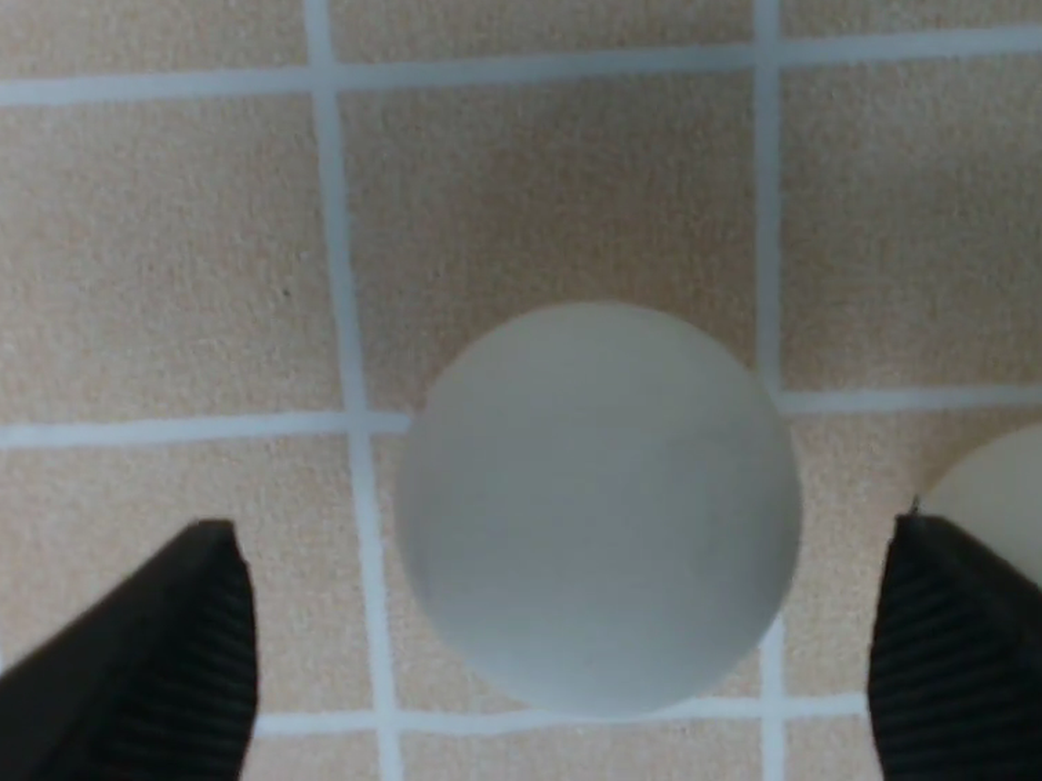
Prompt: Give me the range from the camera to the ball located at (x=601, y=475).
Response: 10.9 cm

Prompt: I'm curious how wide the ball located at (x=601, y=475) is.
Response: 3.8 cm

